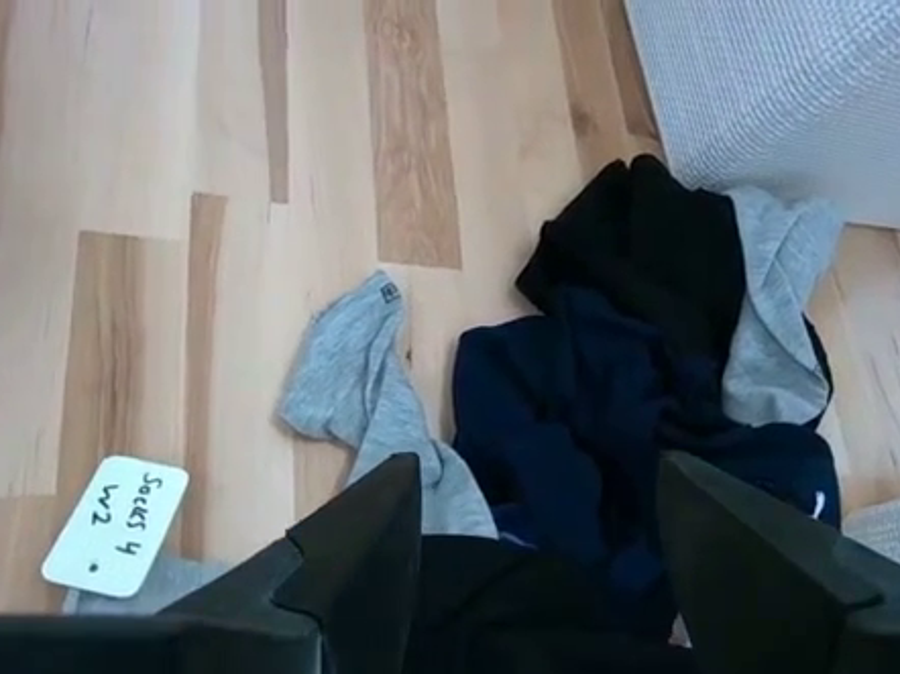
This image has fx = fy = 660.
(1) If the paper tag at (100, 558) stays put and the small grey sock at (353, 406) is nudged sideways toward it, is the small grey sock at (353, 406) nudged right or left?
(A) left
(B) right
Solution: (A) left
(2) Suppose you tipped the photo onto its side so its top edge faced right. Which of the small grey sock at (353, 406) or the paper tag at (100, 558) would sit nearer the left edge?
(A) the paper tag
(B) the small grey sock
Solution: (A) the paper tag
(3) The paper tag at (100, 558) would fall on which page of a book spread, left or right, if the image is printed as-is?
(A) left
(B) right
Solution: (A) left
(4) For a loop over y counting down from height-1 in top-left-origin pixel coordinates, which is reached first, the small grey sock at (353, 406) or the paper tag at (100, 558)?
(A) the small grey sock
(B) the paper tag
Solution: (B) the paper tag
